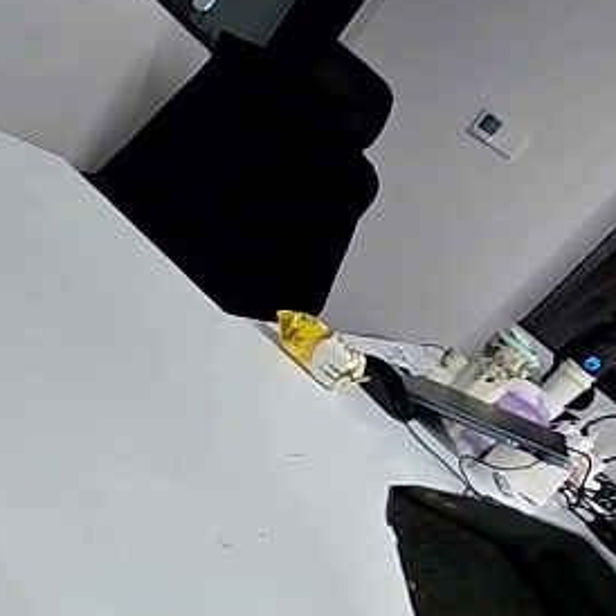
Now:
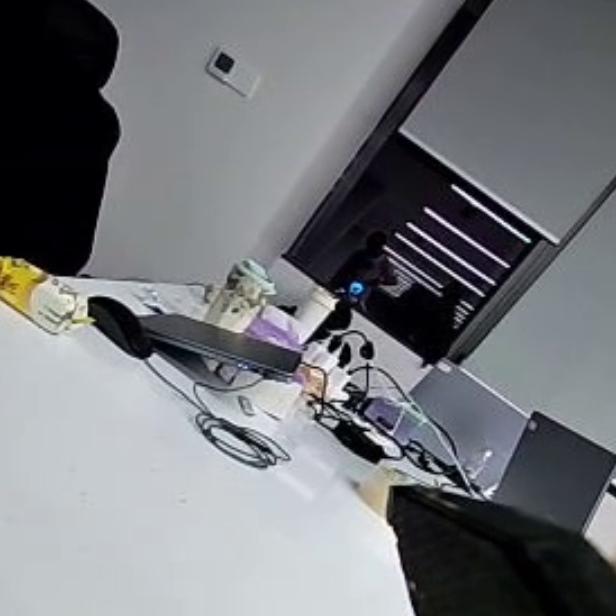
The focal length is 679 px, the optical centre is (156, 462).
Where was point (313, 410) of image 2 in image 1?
[566, 498]
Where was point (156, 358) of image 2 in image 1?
[415, 423]
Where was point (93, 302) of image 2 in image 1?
[367, 361]
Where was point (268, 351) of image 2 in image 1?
[524, 427]
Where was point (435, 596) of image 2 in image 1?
on the gripper
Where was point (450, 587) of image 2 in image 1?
on the gripper
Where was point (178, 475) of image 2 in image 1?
hidden
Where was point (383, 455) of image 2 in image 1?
out of view
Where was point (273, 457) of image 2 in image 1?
hidden
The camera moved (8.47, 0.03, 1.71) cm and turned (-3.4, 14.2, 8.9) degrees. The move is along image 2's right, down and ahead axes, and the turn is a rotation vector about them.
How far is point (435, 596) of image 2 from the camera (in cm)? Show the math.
In image 1: it moves with the camera, so can't triangulate
Depth by eye ≈ 8.7 cm
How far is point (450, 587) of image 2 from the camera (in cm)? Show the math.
In image 1: it moves with the camera, so can't triangulate
Depth by eye ≈ 8.2 cm
